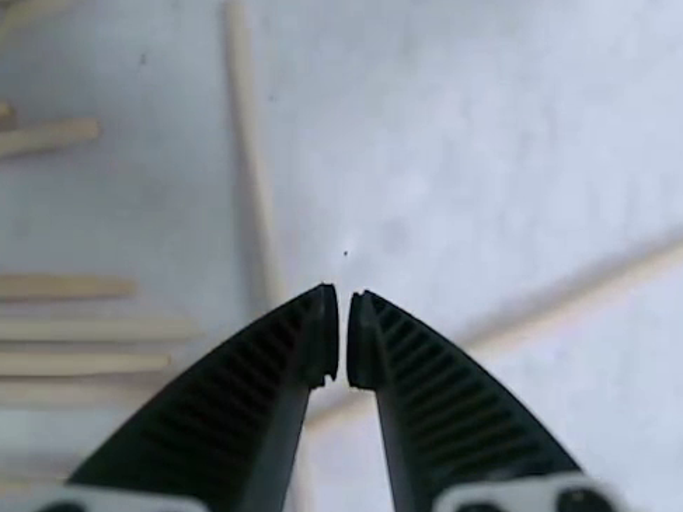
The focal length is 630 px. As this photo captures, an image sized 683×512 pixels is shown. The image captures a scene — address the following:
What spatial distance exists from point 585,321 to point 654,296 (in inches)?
0.73

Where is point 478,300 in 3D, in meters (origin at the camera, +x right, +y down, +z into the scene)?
(0.034, 0.011, 0.154)

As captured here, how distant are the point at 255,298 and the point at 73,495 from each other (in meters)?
0.079

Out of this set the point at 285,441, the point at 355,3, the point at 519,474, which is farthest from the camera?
the point at 355,3

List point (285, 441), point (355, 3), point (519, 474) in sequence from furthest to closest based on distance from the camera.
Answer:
point (355, 3)
point (285, 441)
point (519, 474)

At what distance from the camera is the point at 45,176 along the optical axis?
15.2 cm

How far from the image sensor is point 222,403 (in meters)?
0.099

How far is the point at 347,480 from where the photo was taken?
0.509ft

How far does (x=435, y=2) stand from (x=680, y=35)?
0.062 metres

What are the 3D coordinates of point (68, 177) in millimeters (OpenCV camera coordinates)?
(-64, -19, 152)

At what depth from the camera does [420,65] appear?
0.152 m

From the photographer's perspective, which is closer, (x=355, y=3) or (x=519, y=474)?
(x=519, y=474)

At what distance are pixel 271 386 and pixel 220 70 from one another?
83 mm

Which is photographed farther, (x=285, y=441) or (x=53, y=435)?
(x=53, y=435)

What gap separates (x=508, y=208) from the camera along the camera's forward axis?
6.05 inches

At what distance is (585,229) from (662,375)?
4.1 cm

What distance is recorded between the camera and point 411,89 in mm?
153

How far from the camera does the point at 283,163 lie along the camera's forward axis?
0.153 m

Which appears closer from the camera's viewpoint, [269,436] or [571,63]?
[269,436]

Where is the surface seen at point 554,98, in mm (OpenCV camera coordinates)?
(53, -39, 153)

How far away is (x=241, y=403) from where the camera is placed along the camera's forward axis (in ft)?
0.325

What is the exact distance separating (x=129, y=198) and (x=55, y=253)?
0.021 m

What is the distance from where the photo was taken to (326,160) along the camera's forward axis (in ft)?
0.502
